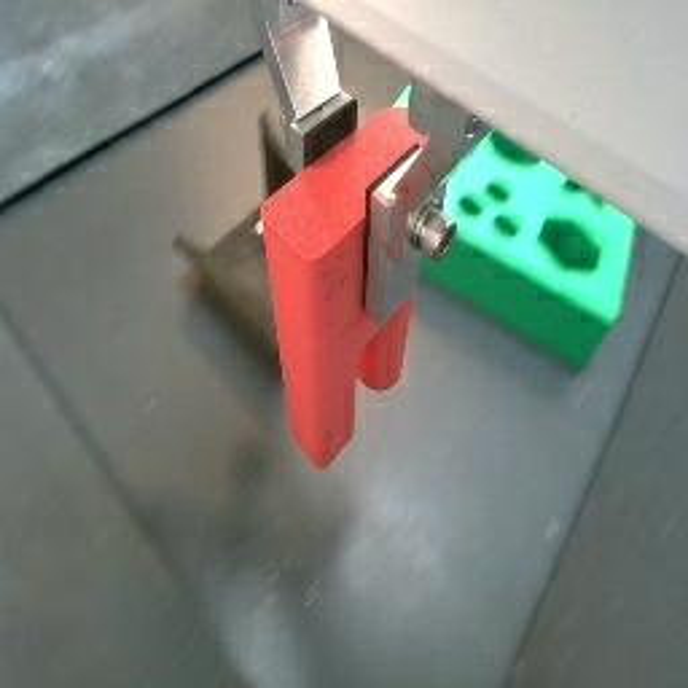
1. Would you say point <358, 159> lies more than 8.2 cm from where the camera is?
Yes.
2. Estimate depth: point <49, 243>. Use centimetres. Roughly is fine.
38
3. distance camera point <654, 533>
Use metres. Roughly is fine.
0.24
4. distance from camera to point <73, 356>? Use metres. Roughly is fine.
0.32
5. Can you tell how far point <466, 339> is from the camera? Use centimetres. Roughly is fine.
35
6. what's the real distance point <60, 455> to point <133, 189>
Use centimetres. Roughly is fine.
23
